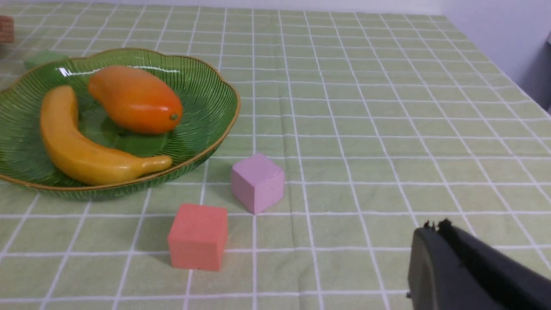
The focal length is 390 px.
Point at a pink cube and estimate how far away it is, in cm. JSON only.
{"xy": [257, 181], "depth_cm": 33.8}
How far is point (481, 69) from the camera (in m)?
0.623
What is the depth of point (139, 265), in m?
0.308
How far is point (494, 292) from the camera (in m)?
0.081
